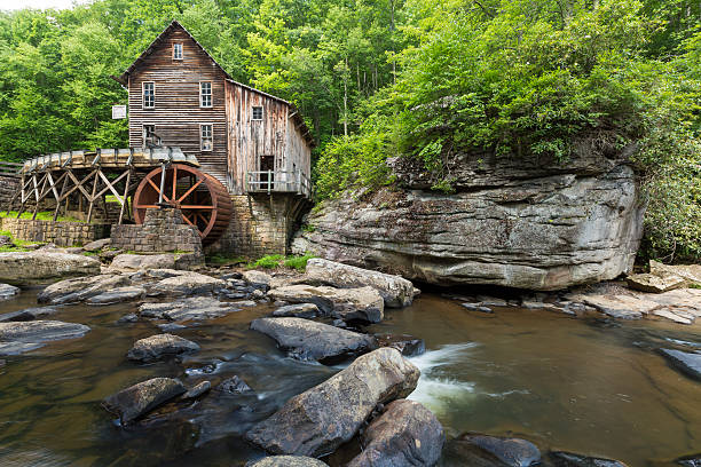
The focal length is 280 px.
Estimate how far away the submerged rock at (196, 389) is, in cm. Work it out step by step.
Opposite edges: (182, 398), (210, 382)
Actual span ~ 33.4 cm
Apparent span = sqrt((210 - 182)**2 + (398 - 382)**2) = 32 px
Depth = focal length * actual span / apparent span = 280 * 33.4 / 32 = 292.2 cm
